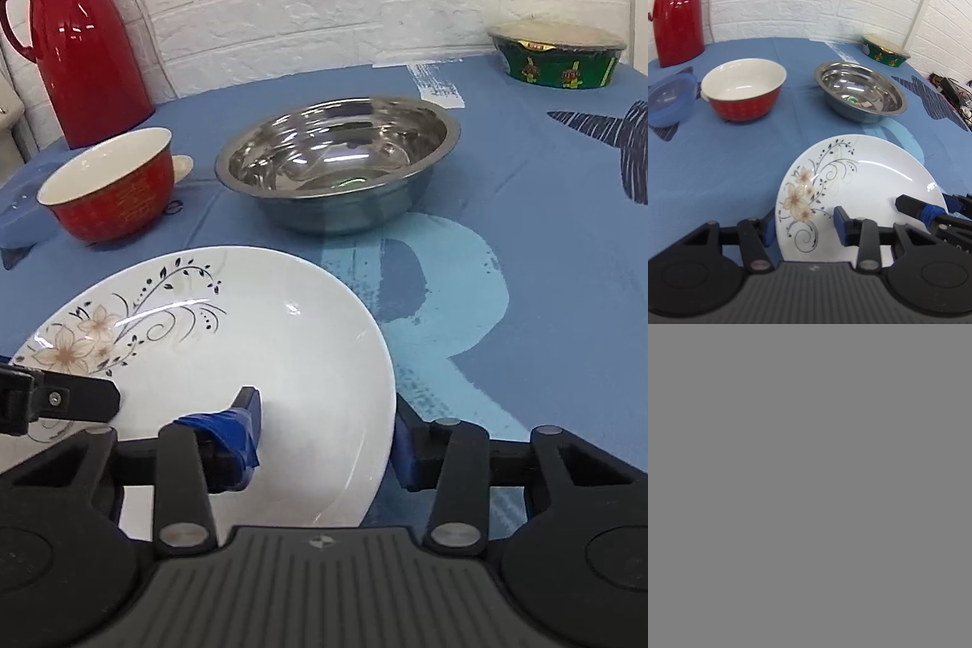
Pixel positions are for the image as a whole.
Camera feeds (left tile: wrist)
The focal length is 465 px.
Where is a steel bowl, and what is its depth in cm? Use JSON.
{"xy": [336, 165], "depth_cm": 29.7}
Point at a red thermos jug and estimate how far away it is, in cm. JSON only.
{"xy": [75, 38], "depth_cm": 46.4}
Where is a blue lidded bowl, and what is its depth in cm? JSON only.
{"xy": [9, 221], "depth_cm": 30.9}
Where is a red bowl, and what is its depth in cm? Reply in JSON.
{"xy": [112, 184], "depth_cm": 26.1}
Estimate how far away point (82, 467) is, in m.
0.072
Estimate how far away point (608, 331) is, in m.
0.173
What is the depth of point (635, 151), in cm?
28.4
